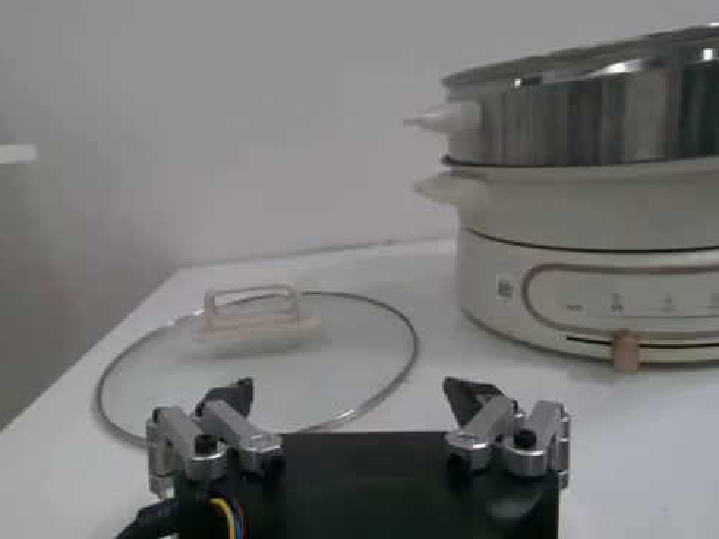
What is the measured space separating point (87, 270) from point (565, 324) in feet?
2.455

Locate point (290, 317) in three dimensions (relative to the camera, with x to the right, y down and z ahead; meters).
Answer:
(-0.065, 0.044, 0.444)

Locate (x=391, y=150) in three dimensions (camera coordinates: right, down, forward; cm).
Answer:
(4.7, -18.1, 73.8)

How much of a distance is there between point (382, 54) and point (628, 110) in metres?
0.463

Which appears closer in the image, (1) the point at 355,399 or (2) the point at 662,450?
(2) the point at 662,450

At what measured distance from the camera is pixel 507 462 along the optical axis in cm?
15.9

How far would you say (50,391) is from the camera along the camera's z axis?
0.410m

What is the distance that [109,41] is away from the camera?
26.93 inches

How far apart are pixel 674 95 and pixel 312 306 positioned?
14.70 inches

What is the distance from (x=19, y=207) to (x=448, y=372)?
75.5 cm

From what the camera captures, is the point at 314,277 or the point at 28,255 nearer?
the point at 314,277

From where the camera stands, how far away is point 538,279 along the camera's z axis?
0.372 meters

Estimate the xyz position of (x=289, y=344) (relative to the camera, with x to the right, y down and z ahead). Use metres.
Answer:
(-0.068, 0.072, 0.457)

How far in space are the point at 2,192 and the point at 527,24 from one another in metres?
0.850

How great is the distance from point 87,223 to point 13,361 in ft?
1.046

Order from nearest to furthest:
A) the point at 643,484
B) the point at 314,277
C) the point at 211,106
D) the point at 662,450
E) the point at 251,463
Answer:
the point at 251,463 < the point at 643,484 < the point at 662,450 < the point at 314,277 < the point at 211,106

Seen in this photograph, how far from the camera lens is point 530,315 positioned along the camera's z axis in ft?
1.258

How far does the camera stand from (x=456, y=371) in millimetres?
386

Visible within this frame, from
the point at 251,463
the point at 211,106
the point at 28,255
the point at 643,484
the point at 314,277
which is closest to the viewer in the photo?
the point at 251,463

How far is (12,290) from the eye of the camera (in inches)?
31.34

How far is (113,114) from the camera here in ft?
2.344

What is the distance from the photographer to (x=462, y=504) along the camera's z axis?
0.142 m
